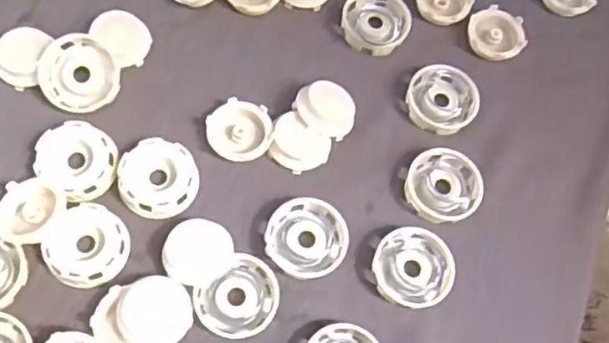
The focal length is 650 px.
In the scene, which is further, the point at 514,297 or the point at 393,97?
the point at 393,97

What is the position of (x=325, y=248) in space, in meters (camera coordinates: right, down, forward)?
(0.016, 0.060, 0.500)

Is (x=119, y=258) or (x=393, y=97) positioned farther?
(x=393, y=97)

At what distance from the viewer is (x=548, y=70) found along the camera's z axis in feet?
1.927

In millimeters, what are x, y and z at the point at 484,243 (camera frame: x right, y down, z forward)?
(144, 58, 519)

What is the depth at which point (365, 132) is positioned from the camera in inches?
21.54

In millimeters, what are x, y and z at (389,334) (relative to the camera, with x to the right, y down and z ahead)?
(64, 123, 488)

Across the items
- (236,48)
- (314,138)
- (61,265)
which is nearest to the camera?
(61,265)

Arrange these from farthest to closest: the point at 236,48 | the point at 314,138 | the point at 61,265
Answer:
the point at 236,48 → the point at 314,138 → the point at 61,265

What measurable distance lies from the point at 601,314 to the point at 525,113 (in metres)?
0.185

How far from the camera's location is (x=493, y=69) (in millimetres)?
584

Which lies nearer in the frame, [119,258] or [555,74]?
[119,258]

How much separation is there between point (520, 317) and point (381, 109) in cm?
20.3

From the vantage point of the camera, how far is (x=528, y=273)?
51.3 centimetres

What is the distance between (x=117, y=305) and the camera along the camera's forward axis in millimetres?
466

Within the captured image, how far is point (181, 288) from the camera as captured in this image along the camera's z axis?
47.7cm

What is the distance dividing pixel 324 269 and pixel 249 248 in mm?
60

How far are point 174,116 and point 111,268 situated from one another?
0.444 ft

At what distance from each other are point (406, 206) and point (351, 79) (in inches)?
4.81

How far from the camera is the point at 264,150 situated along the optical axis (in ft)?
1.721

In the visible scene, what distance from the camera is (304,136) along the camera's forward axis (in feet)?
1.709

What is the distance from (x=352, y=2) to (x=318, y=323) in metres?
0.288

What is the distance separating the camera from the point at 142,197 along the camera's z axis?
49.1cm
